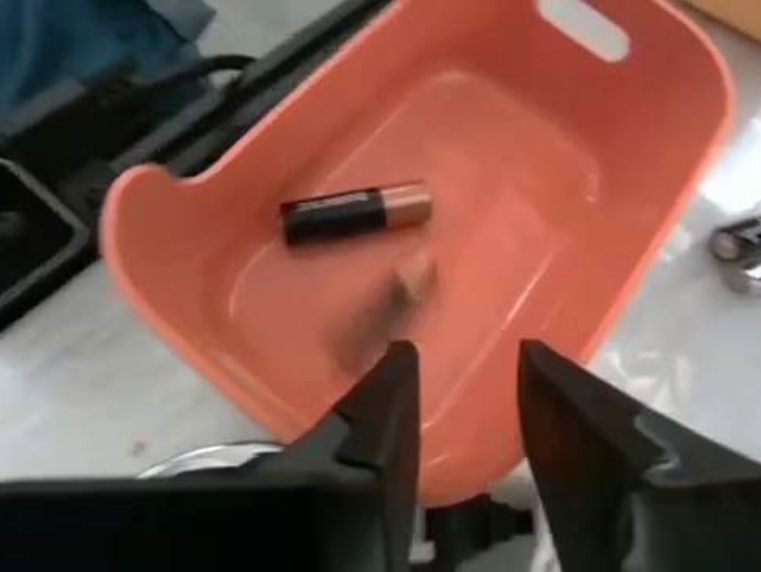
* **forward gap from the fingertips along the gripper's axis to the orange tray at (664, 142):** 8.3 cm
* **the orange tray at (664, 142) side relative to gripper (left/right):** right
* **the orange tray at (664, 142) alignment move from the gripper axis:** right: 7.0 cm, up: 4.0 cm
